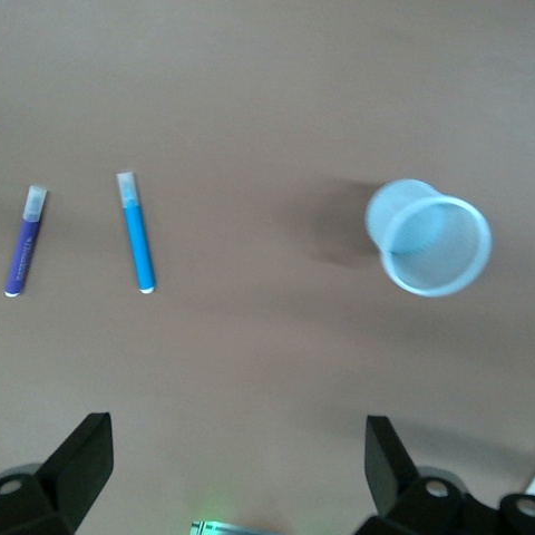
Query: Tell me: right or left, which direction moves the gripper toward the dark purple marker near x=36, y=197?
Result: left
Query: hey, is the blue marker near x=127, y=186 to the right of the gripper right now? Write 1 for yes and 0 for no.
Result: 0
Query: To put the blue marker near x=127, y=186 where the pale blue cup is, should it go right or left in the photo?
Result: right
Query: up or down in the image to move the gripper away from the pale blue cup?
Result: down
